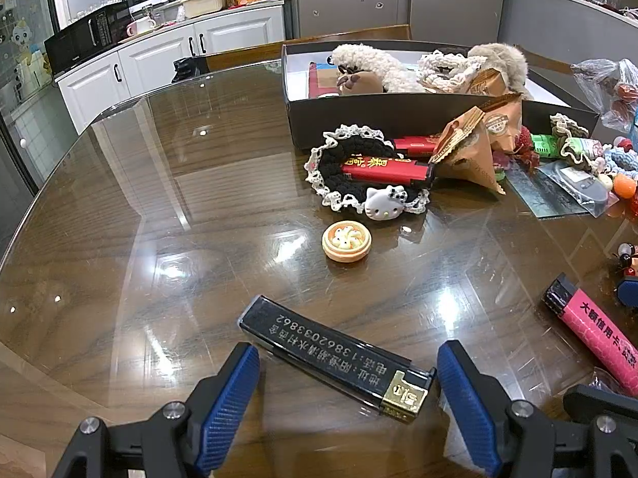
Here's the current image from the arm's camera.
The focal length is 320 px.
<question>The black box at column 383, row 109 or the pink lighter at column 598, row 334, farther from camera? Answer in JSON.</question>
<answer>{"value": "black box"}</answer>
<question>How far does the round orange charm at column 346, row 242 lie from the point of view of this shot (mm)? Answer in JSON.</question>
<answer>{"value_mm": 156}</answer>
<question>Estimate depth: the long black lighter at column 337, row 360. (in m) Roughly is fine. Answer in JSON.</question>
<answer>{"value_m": 0.11}</answer>
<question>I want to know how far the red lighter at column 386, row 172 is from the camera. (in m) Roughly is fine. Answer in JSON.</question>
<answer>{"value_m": 0.17}</answer>
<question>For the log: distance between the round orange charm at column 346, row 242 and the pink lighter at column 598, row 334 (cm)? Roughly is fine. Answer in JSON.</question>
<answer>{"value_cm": 14}</answer>
